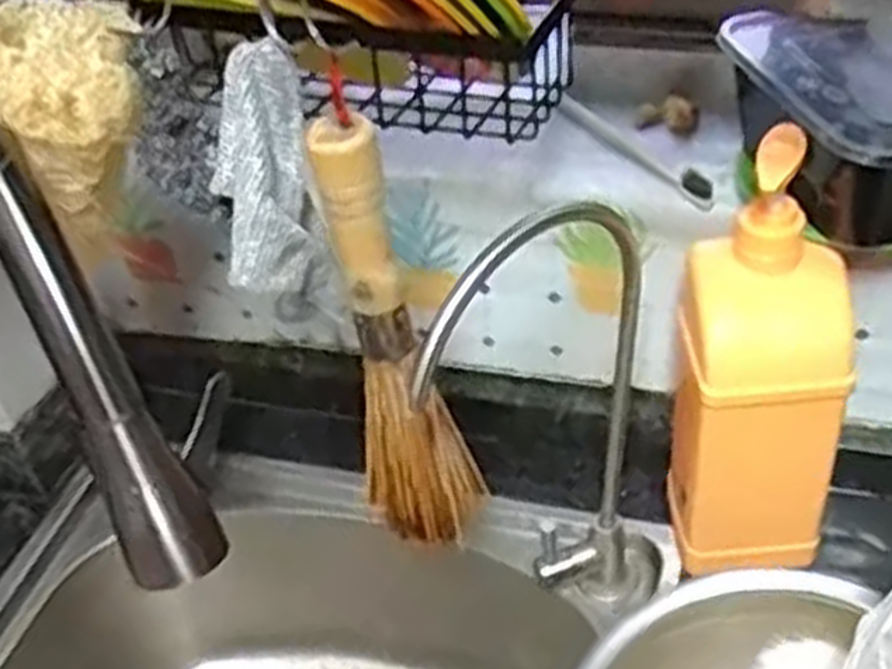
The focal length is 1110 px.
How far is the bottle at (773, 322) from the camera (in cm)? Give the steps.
Edges: (779, 122), (756, 566)
True span across the view: about 25.7 cm
Span in the image = sqrt((779 - 756)^2 + (566 - 122)^2) = 445 px
Depth = focal length * true span / span in the image = 1110 * 25.7 / 445 = 64.1 cm
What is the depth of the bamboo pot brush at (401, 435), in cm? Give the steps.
Edges: (311, 123), (443, 542)
True span across the view: about 21.9 cm
Span in the image = sqrt((443 - 311)^2 + (542 - 123)^2) = 439 px
Depth = focal length * true span / span in the image = 1110 * 21.9 / 439 = 55.4 cm
